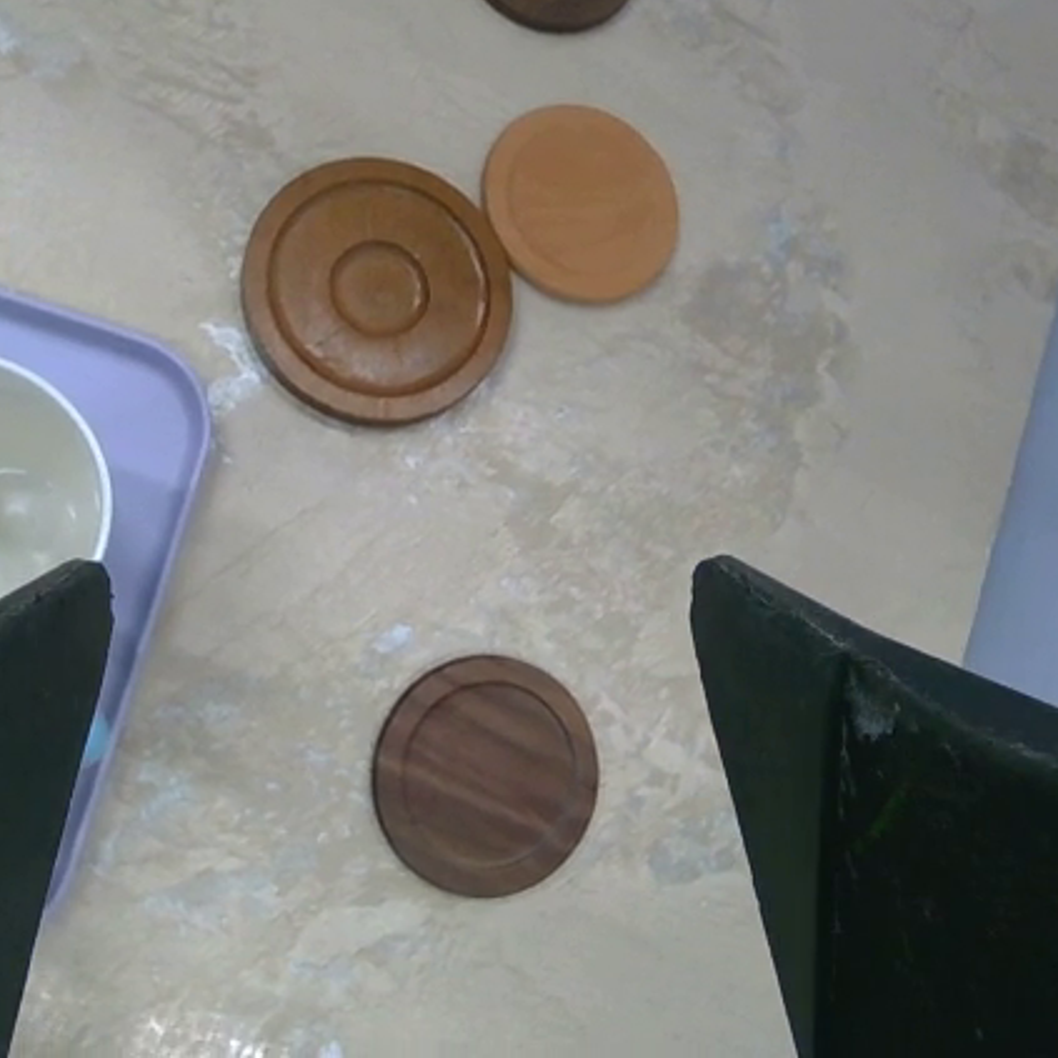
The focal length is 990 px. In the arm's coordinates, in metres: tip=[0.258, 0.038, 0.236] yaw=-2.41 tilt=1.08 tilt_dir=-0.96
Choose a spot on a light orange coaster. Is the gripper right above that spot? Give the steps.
Light orange coaster: at (581, 203)
Spot straight below the gripper: (264, 617)
Error right in the image ≈ 0.132 m
Error up in the image ≈ 0.177 m
Image right, in the arm's axes = (cos(yaw), sin(yaw)) = (cos(-2.41), sin(-2.41)) = (-0.744, -0.668)
Image up, in the arm's axes = (-sin(yaw), cos(yaw)) = (0.668, -0.744)
Move = error right * image right + error up * image up = 0.132 * (-0.744, -0.668) + 0.177 * (0.668, -0.744) = (0.020, -0.220) m
New position = tip + move = (0.258, 0.038) + (0.020, -0.220) = (0.278, -0.182) m
Length of the move = sqrt(0.020^2 + (-0.220)^2) = 0.221 m
Lined up (within 0.02 m)? 0.221 >= 0.02, so no
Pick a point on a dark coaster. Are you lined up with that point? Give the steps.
Dark coaster: at (486, 774)
Spot straight below the gripper: (264, 617)
Error right in the image ≈ 0.085 m
Error up in the image ≈ -0.059 m
Image right, in the arm's axes = (cos(yaw), sin(yaw)) = (cos(-2.41), sin(-2.41)) = (-0.744, -0.668)
Image up, in the arm's axes = (-sin(yaw), cos(yaw)) = (0.668, -0.744)
Move = error right * image right + error up * image up = 0.085 * (-0.744, -0.668) + (-0.059) * (0.668, -0.744) = (-0.103, -0.013) m
New position = tip + move = (0.258, 0.038) + (-0.103, -0.013) = (0.155, 0.025) m
Length of the move = sqrt((-0.103)^2 + (-0.013)^2) = 0.104 m
Lined up (within 0.02 m)? 0.104 >= 0.02, so no
